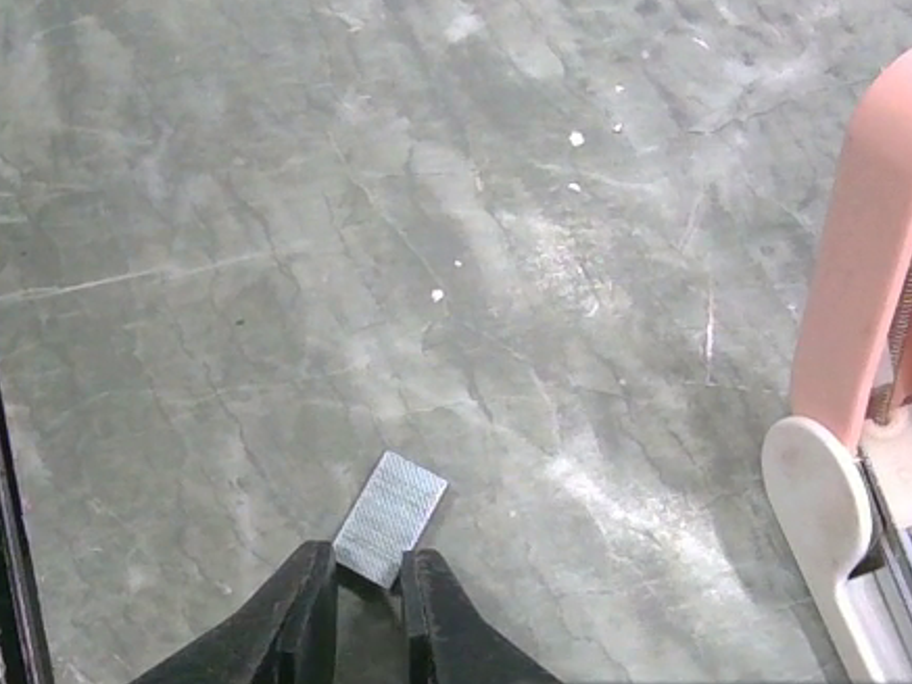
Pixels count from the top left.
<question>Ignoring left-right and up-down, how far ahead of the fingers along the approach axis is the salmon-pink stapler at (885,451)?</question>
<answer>Along the gripper's pointing direction, the salmon-pink stapler at (885,451) lies ahead of the fingertips by 1.2 centimeters.</answer>
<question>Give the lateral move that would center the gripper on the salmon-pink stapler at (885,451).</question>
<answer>Taken left-right from the claw, the salmon-pink stapler at (885,451) is located 8.2 centimeters to the right.</answer>
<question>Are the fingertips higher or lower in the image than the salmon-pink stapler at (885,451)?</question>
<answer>The fingertips are lower in the image.</answer>
